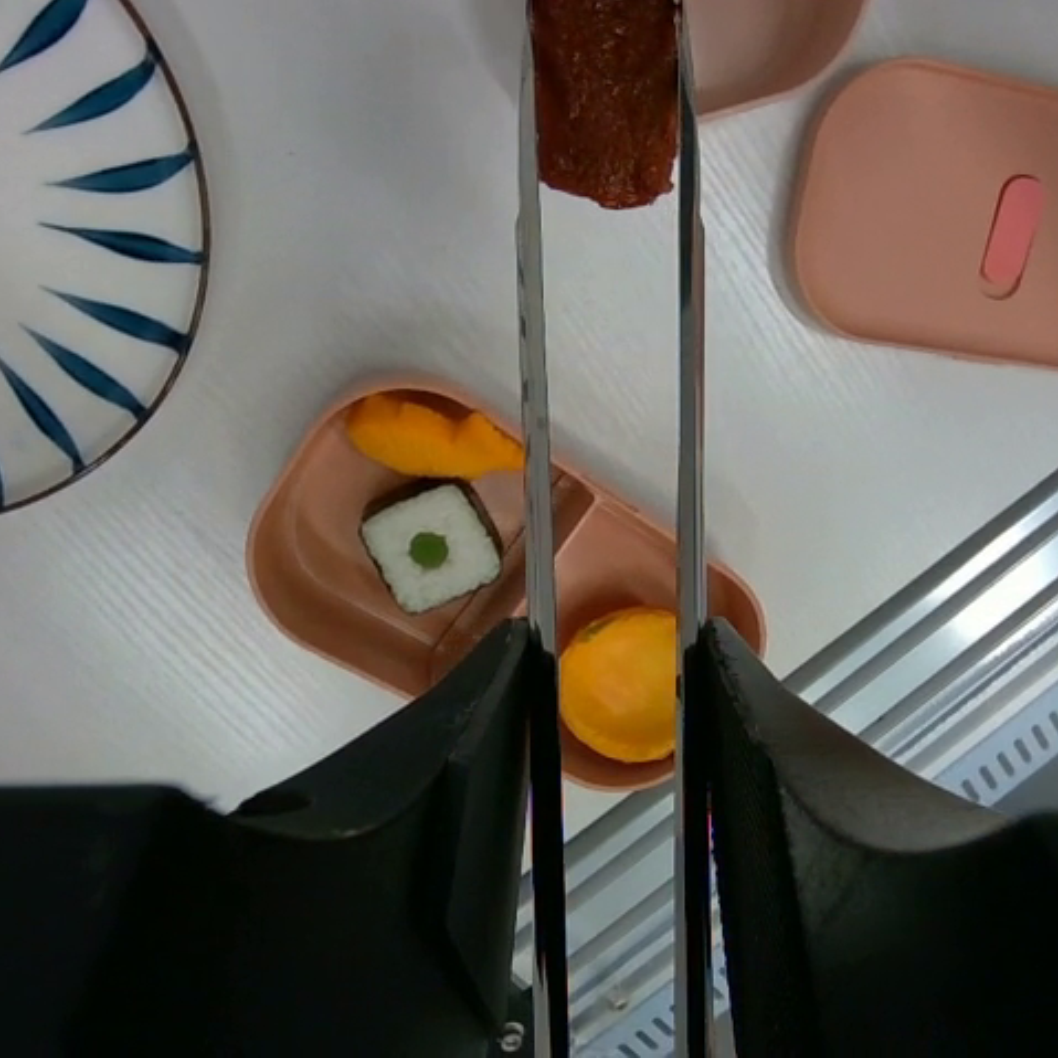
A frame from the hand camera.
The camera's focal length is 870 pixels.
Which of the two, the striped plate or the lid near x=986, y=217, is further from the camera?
The lid.
